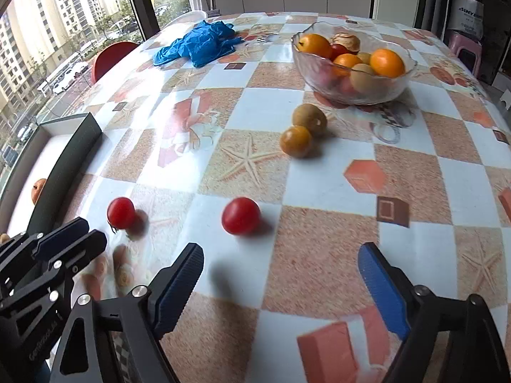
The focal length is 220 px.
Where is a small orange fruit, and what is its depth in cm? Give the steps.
Location: (296, 140)
Edge pixels: (284, 153), (308, 130)
Size in pixels = √((308 - 284)² + (153 - 130)²) = 33 px
True size ≈ 2.3 cm
Distance from the camera = focal length · true size / size in pixels = 220 · 2.3 / 33 = 15.3 cm
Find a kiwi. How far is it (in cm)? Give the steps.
Location: (309, 119)
Edge pixels: (294, 110), (326, 127)
Size in pixels = √((326 - 294)² + (127 - 110)²) = 36 px
True size ≈ 2.7 cm
Distance from the camera = focal length · true size / size in pixels = 220 · 2.7 / 36 = 16.5 cm
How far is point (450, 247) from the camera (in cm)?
11.4
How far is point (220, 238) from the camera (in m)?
0.13
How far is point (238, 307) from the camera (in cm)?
10.8
